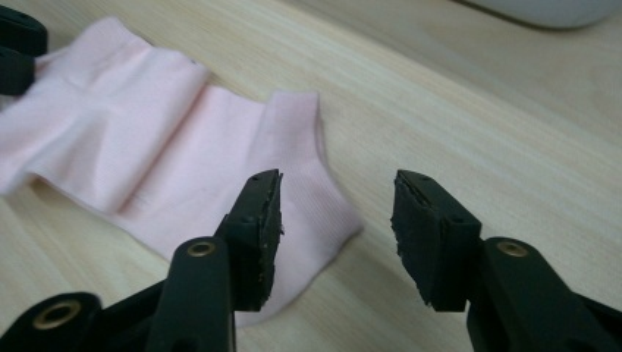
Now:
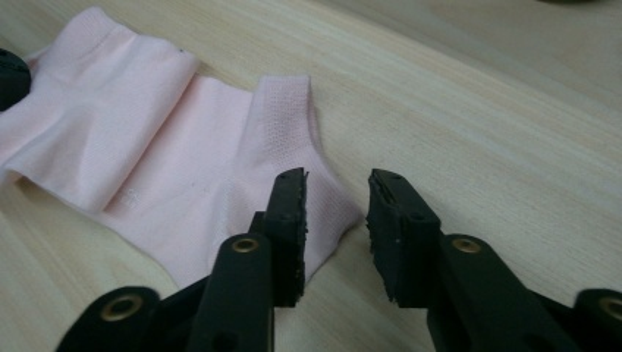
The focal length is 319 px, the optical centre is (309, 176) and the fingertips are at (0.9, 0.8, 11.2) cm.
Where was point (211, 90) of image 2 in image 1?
[221, 99]
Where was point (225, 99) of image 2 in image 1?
[234, 108]
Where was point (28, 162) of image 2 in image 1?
[48, 165]
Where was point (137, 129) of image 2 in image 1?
[151, 136]
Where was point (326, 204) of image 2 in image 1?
[328, 212]
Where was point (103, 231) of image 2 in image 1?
[114, 230]
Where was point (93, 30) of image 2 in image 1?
[110, 39]
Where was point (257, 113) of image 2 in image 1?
[267, 126]
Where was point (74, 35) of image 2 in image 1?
[91, 42]
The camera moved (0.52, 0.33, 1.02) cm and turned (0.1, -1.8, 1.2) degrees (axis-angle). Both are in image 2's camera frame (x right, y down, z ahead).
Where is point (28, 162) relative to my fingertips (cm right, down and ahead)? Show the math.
Match in image 1: (48, 165)
Lens distortion: small
Without the rotation = (48, 165) rotated by (-0.1, 1.8, -1.2) degrees = (64, 171)
Parallax in x = 64 − 28 = 36 px
Pixels from centre = 64 − 309 = -245 px
Depth = (focal length × move right − pixels from centre × move ahead) ÷ parallax = (319 × 0.52 − (-245) × 1.02) ÷ 36 = (165.88 − (-249.9)) ÷ 36 = 415.78 ÷ 36 = 11.5 cm
Right of the camera = (x − centre x) × depth ÷ focal length = (28 − 309) × 11.5 ÷ 319 = -10.1 cm
Down from the camera = (y − centre y) × depth ÷ focal length = (162 − 176) × 11.5 ÷ 319 = -0.5 cm
From the fingertips = (right, down, depth) − fingertips = (-10.1, -0.5, 11.5) − (0.9, 0.8, 11.2) = (-11.0, -1.3, 0.3) cm
Is that point where the fingertips would close? no
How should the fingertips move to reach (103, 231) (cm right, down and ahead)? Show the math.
Match in image 1: (114, 230)
Lens distortion: small
Without the rotation = (114, 230) rotated by (-0.1, 1.8, -1.2) degrees = (129, 233)
Parallax in x = 129 − 103 = 26 px
Pixels from centre = 129 − 309 = -180 px
Depth = (focal length × move right − pixels from centre × move ahead) ÷ parallax = (319 × 0.52 − (-180) × 1.02) ÷ 26 = (165.88 − (-183.6)) ÷ 26 = 349.48 ÷ 26 = 13.4 cm
Right of the camera = (x − centre x) × depth ÷ focal length = (103 − 309) × 13.4 ÷ 319 = -8.7 cm
Down from the camera = (y − centre y) × depth ÷ focal length = (231 − 176) × 13.4 ÷ 319 = 2.3 cm
From the fingertips = (right, down, depth) − fingertips = (-8.7, 2.3, 13.4) − (0.9, 0.8, 11.2) = (-9.6, 1.5, 2.2) cm
Is that point where the fingertips would close? no
